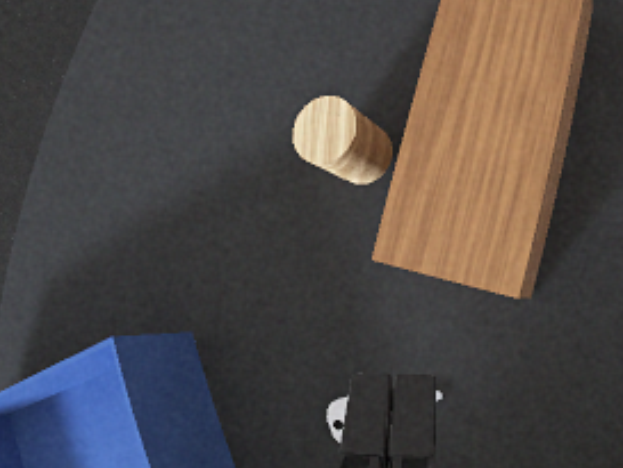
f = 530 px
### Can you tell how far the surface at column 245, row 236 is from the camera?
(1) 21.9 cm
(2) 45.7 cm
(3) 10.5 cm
1

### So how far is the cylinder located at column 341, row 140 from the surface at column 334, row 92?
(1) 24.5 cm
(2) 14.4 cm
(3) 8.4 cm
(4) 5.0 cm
4

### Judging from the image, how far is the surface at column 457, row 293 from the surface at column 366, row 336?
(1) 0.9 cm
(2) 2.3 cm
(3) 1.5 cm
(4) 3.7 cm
4

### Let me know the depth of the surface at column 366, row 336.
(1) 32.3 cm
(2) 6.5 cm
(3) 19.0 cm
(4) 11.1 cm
3

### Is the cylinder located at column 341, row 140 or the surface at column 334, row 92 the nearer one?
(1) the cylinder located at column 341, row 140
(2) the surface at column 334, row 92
1

